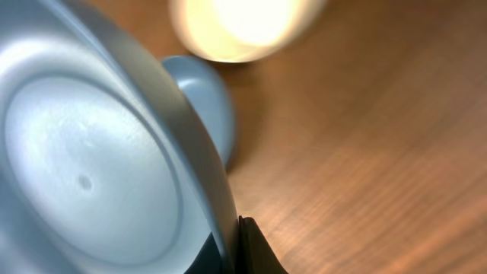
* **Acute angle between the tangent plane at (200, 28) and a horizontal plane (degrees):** 52
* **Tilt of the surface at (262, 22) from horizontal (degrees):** 1
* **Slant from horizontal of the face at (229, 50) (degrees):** 51
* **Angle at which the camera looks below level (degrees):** 58
